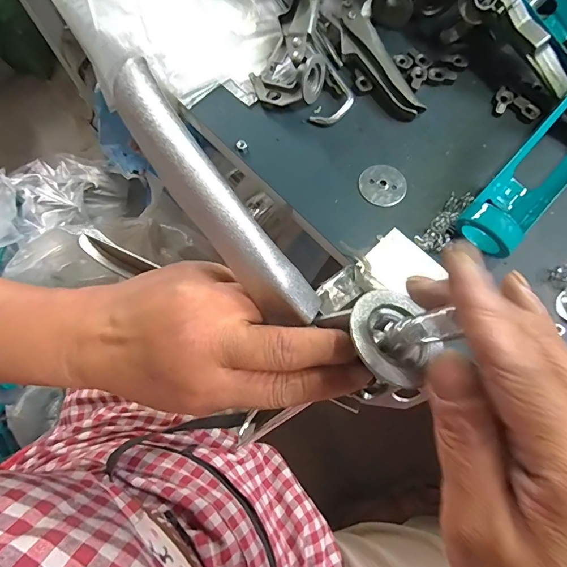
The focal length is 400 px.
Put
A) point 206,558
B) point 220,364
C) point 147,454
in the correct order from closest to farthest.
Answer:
1. point 220,364
2. point 206,558
3. point 147,454

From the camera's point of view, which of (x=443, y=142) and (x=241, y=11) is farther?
(x=241, y=11)

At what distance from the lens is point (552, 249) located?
0.384m

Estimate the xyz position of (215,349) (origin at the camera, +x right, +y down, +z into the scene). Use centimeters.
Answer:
(-2.9, 2.8, 17.0)

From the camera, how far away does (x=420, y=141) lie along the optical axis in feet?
1.375

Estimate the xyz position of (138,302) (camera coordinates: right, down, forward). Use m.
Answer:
(-0.069, 0.009, 0.190)

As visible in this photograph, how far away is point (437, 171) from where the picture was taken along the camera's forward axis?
1.341 ft

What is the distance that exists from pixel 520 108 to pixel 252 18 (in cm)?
31.4

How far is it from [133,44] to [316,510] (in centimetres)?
56.8

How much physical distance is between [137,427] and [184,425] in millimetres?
56

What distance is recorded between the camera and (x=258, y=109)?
0.437 metres

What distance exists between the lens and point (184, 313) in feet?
0.576

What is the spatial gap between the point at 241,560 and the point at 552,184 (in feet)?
1.410

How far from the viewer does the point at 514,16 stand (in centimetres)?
38.3

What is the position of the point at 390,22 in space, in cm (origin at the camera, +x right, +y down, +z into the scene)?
(12.3, -30.0, 45.9)

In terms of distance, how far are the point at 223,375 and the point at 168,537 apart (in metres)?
0.208

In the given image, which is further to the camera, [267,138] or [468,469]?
[267,138]

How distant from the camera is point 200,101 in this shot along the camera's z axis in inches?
17.45

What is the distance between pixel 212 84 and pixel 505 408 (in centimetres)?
44.2

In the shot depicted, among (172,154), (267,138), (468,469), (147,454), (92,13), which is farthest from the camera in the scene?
(92,13)

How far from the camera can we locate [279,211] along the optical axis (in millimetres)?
896

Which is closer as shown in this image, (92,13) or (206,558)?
(206,558)

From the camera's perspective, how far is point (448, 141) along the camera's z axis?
41.9 centimetres
